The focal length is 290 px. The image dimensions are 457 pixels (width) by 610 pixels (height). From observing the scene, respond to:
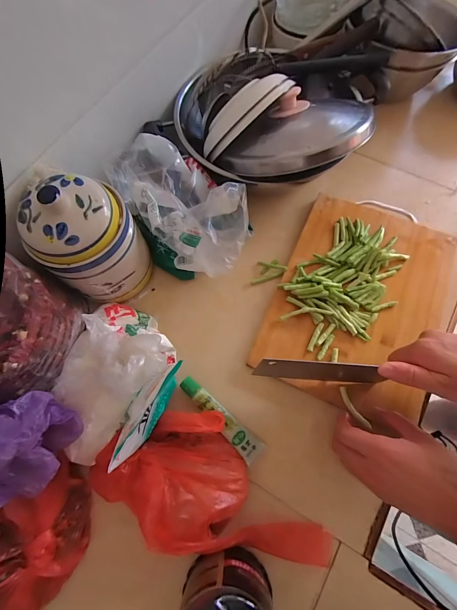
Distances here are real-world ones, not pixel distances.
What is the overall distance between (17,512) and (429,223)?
28.39 inches

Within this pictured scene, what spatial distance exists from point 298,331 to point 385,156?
0.392 meters

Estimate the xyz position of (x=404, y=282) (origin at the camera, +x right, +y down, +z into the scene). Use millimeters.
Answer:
(276, -35, 459)

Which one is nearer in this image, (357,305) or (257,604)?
(257,604)

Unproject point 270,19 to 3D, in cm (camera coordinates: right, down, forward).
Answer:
(8.9, -61.1, 62.7)

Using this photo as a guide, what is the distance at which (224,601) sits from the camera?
26.2 cm

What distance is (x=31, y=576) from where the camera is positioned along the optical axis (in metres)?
0.316

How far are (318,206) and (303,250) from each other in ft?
0.301

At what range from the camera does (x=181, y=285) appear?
481 mm

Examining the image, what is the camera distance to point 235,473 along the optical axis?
1.191 ft

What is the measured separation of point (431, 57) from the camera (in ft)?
1.649

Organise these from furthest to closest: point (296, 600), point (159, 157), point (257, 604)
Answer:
point (159, 157) > point (296, 600) > point (257, 604)

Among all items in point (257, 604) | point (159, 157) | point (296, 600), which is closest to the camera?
point (257, 604)

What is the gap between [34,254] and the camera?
341 millimetres

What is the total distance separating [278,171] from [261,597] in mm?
484

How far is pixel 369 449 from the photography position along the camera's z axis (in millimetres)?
315

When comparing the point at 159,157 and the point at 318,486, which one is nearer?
the point at 318,486

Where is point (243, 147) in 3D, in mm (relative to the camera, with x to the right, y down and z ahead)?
(23, -239, 447)

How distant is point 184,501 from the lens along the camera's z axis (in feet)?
1.092

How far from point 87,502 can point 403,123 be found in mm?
850

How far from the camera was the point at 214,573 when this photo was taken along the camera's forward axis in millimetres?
301

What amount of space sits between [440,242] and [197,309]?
1.359 feet

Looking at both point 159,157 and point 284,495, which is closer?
point 284,495
